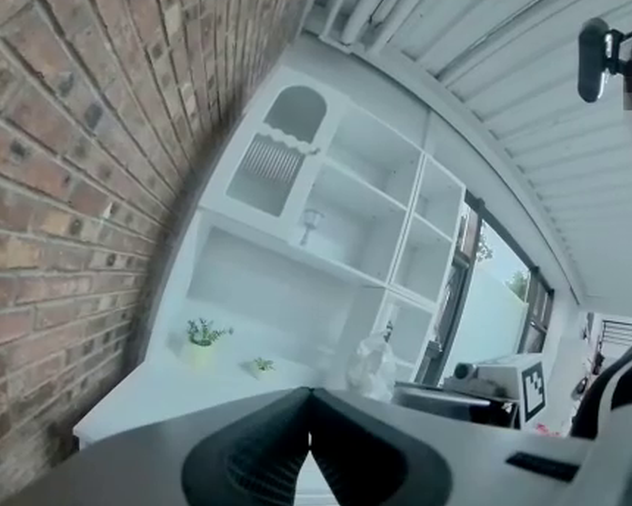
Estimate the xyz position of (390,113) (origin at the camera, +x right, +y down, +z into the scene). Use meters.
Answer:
(0.482, -0.914, 1.330)

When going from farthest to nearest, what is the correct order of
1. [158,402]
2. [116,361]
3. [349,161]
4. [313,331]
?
[349,161], [313,331], [116,361], [158,402]

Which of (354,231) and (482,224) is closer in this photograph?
(354,231)

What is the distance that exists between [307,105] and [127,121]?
1.999ft

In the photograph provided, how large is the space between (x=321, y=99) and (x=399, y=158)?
1.494 ft

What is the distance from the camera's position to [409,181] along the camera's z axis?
36.12 inches

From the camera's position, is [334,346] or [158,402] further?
[334,346]

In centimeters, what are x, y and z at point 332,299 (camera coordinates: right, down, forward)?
(7.9, 21.3, 100.8)

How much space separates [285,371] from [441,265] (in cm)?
82.4

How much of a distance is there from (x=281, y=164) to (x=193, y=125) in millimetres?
305

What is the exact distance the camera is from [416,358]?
0.813 metres

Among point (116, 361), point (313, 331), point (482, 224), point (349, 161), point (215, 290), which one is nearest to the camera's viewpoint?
point (116, 361)

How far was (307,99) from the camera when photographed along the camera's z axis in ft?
2.478

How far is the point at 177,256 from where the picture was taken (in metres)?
0.583

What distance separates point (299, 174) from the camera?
70.7 cm

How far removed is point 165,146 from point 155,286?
0.561m

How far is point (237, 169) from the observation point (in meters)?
0.657

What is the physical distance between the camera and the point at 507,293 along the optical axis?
6.802ft

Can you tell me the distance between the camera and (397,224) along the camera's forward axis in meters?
0.867

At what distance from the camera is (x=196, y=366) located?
2.084 feet

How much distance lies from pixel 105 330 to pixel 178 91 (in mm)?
661

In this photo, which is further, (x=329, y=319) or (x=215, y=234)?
(x=329, y=319)

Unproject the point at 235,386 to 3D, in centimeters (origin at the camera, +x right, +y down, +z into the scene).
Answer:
(-26.6, 43.8, 62.8)
